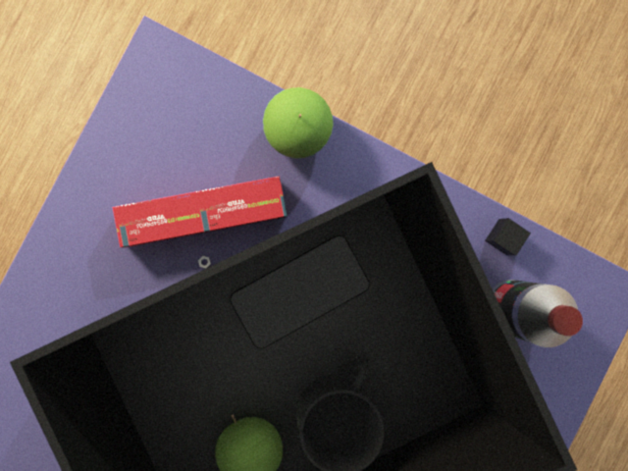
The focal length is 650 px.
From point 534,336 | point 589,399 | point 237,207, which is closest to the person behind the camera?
point 534,336

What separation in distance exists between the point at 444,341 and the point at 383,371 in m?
0.08

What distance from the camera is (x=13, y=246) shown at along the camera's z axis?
155.9 cm

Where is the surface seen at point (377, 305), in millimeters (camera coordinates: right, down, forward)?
(76, 84, 786)

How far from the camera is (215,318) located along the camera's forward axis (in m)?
0.77

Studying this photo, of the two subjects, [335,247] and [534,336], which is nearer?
[534,336]

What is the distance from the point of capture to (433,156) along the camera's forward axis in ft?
5.39

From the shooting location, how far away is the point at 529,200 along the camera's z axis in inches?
65.36

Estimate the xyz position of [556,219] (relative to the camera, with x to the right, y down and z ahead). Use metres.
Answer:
(0.614, -0.041, 1.665)

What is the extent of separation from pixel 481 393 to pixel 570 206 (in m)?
1.03

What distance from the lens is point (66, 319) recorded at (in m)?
0.76

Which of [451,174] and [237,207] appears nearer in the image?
[237,207]

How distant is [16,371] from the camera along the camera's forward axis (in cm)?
54.2

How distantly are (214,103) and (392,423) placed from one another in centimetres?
44.0

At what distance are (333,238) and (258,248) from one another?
22.7cm

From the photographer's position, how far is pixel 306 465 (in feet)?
2.55

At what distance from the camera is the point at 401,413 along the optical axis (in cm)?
78.7

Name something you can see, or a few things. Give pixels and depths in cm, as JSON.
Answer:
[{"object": "box", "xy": [199, 212], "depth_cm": 73.5}, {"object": "bottle", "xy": [539, 312], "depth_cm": 67.8}, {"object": "cube", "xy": [507, 236], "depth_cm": 77.0}]
